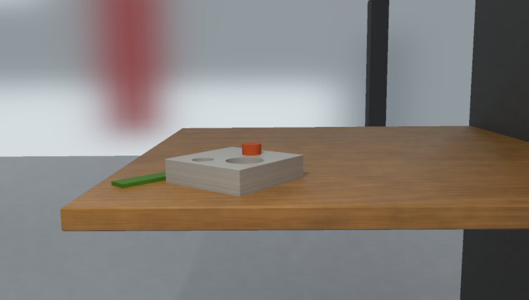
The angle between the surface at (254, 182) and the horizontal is 90 deg.
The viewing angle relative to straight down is 81 deg.
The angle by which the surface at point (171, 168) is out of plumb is 0 deg.
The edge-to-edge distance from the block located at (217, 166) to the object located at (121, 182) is 10 millimeters.
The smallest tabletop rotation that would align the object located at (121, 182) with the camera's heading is 44 deg.
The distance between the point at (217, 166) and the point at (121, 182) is 146 millimeters.
